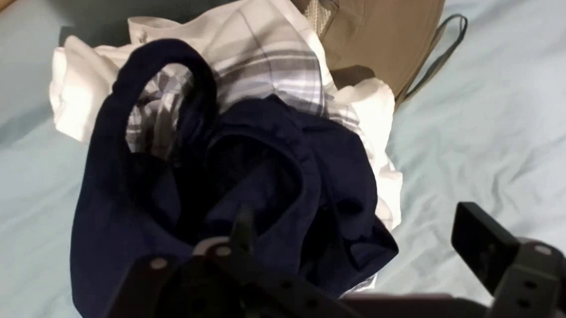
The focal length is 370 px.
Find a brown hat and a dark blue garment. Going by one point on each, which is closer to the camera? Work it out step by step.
Brown hat: pixel (380, 34), depth: about 37.8 cm
Dark blue garment: pixel (265, 156), depth: about 21.4 cm
Depths: 21.4 < 37.8
Closer: dark blue garment
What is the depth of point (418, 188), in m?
0.484
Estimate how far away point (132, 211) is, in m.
0.181
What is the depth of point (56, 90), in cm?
28.1
